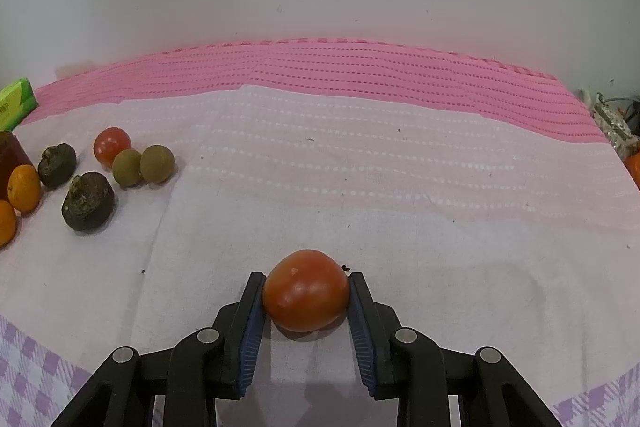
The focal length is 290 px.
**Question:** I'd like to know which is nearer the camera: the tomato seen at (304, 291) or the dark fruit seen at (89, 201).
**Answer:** The tomato.

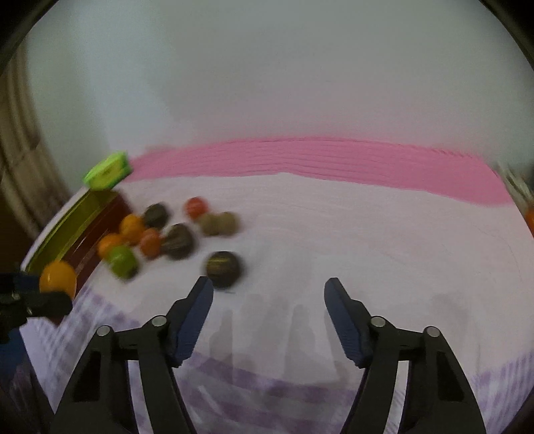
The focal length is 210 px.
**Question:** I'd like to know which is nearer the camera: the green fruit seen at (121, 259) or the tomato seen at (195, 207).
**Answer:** The green fruit.

